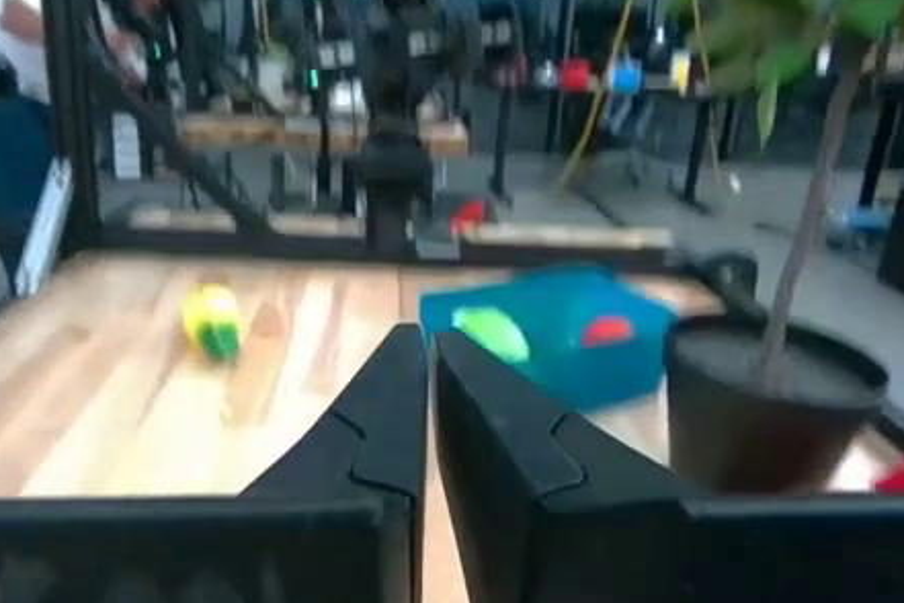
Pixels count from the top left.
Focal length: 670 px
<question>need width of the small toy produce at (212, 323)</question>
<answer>About 1.9 inches, judging by the image.</answer>
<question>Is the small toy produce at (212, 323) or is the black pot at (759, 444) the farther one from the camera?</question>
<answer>Farther: the small toy produce</answer>
